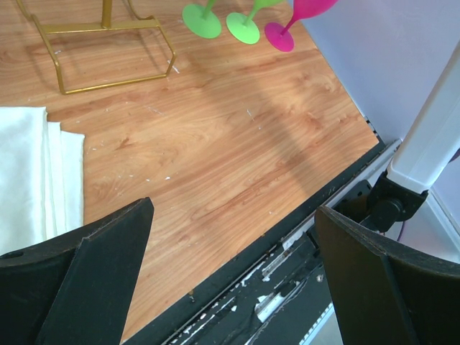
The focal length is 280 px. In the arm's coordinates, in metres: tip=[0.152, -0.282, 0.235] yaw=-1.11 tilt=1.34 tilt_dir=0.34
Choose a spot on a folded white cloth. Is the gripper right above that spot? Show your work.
Folded white cloth: pixel (25, 172)
Going straight down, the gripper lands at: (148, 261)
Offset right in the picture ~ -0.140 m
Offset up in the picture ~ 0.071 m
Picture right, in the arm's axes = (cos(yaw), sin(yaw)) = (cos(-1.11), sin(-1.11)) = (0.445, -0.896)
Picture up, in the arm's axes = (-sin(yaw), cos(yaw)) = (0.896, 0.445)
Move = offset right * picture right + offset up * picture up = -0.140 * (0.445, -0.896) + 0.071 * (0.896, 0.445) = (0.001, 0.157) m
New position = tip + move = (0.152, -0.282) + (0.001, 0.157) = (0.153, -0.125) m
Distance to move = sqrt(0.001**2 + 0.157**2) = 0.157 m
Lined up (within 0.02 m)? 0.157 >= 0.02, so no
